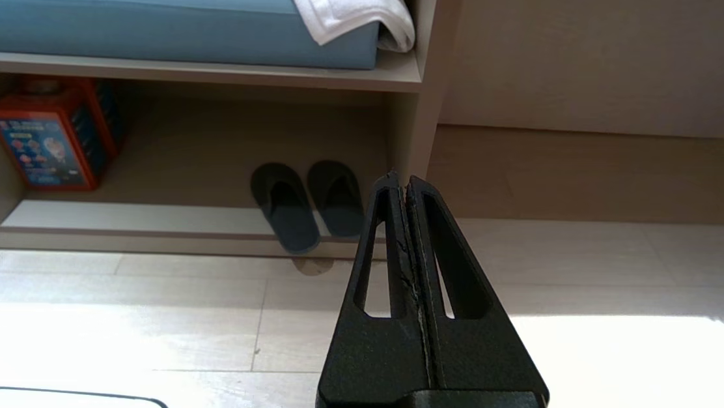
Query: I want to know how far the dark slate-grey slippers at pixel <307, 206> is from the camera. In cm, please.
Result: 91.1 centimeters
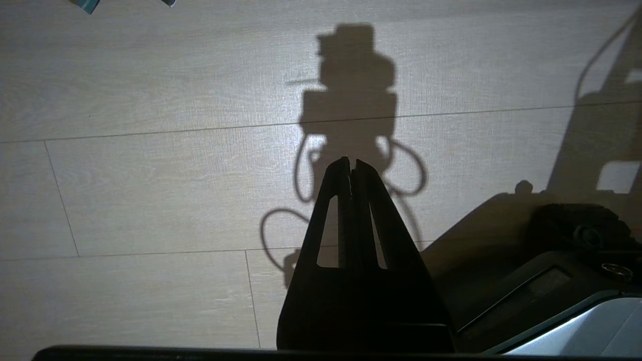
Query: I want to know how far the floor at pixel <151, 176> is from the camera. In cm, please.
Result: 50.5 centimeters
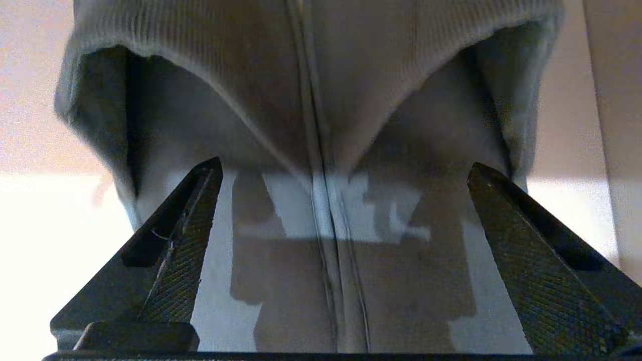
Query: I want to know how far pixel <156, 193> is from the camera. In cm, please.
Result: 15.7 centimeters
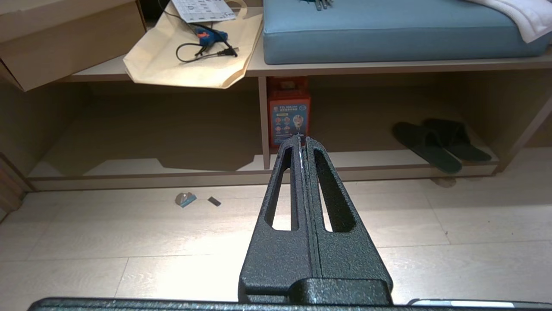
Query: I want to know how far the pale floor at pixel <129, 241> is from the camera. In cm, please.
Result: 83.0 centimeters
